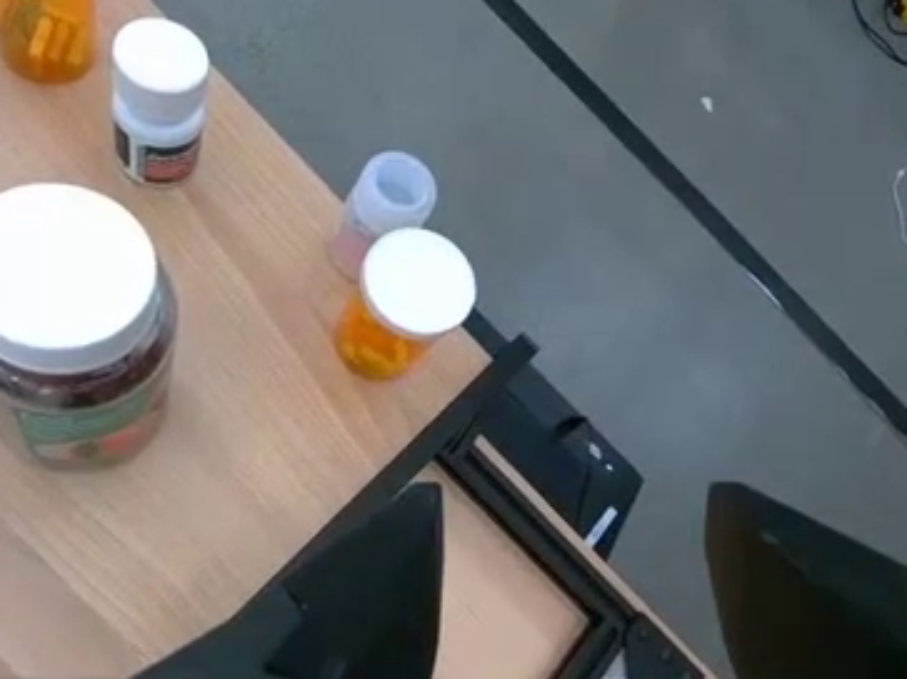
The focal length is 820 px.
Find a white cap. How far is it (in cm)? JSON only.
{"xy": [51, 258], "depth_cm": 21.7}
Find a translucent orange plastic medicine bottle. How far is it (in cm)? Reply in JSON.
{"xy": [56, 41], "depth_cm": 33.2}
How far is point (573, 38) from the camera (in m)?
1.99
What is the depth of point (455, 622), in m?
0.49
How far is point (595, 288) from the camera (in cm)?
177.1
